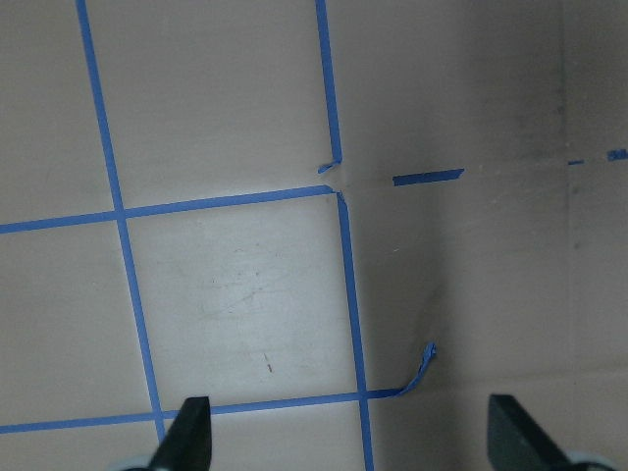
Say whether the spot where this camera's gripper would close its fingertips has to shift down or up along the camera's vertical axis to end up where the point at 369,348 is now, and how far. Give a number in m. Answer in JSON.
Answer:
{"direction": "down", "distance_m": 0.071}

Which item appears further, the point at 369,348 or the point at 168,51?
the point at 369,348

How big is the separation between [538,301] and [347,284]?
0.211 metres

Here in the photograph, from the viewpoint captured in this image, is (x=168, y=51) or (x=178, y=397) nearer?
(x=168, y=51)

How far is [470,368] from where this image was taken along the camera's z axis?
1.694ft

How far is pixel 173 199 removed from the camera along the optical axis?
491mm

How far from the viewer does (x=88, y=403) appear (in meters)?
0.534

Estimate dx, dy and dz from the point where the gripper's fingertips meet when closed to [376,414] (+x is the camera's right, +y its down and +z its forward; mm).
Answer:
(56, 150, 367)

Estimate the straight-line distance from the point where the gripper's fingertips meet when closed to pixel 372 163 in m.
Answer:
0.350

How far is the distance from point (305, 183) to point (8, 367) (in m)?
0.409

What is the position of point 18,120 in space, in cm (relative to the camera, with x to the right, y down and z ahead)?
(-31.9, -12.2, 48.0)

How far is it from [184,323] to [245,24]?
32.8 centimetres

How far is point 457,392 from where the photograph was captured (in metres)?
0.521

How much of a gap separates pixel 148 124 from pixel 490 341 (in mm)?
443

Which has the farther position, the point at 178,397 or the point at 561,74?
the point at 178,397

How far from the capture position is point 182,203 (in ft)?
1.612

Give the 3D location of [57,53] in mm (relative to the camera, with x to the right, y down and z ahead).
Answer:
(-270, -188, 468)

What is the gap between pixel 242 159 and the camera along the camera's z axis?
1.583ft

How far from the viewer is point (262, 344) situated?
0.517 meters

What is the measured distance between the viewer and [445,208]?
0.487 metres

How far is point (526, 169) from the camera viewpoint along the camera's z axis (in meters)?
0.478

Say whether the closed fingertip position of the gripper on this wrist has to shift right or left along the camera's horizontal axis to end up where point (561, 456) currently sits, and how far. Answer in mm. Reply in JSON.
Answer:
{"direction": "right", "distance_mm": 48}

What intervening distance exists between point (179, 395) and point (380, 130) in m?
0.378

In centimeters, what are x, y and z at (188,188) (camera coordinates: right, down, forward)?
(-13.9, -5.0, 48.9)

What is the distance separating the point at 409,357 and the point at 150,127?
1.247 ft
